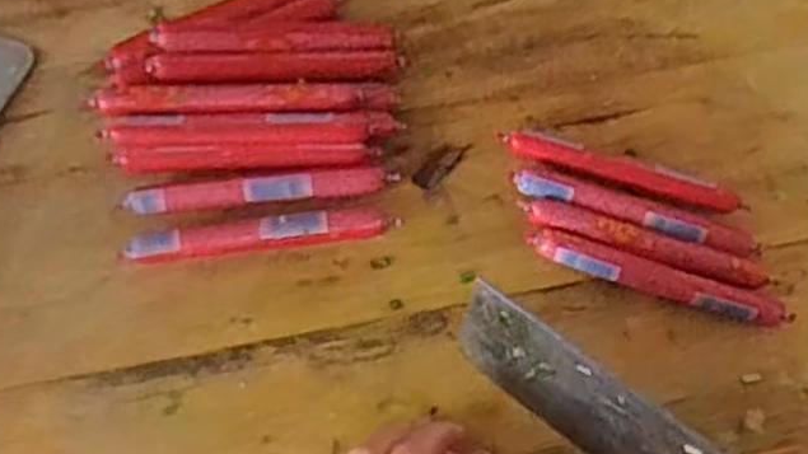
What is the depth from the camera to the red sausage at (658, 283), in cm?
48.2
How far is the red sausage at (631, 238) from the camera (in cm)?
48.4
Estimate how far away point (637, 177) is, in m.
0.49
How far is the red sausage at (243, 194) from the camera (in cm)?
47.4
